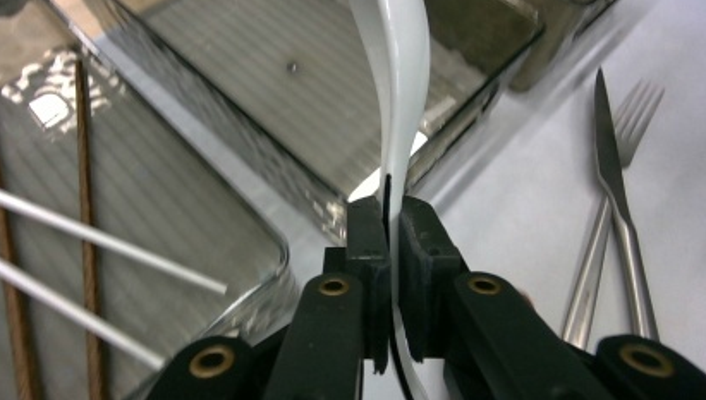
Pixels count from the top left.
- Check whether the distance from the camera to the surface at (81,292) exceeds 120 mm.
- yes
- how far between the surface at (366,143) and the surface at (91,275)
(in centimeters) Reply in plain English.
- Straight-line distance, the surface at (366,143) to the surface at (91,275): 17.8 cm.
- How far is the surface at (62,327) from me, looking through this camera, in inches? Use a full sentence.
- The distance from the camera to the surface at (62,327) is 7.7 in.
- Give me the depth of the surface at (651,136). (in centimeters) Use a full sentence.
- From where the picture was taken, the surface at (651,136) is about 26.7 cm away.
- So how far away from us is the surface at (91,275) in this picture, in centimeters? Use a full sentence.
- The surface at (91,275) lies at roughly 20.2 cm from the camera.
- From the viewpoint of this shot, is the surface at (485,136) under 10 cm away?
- no
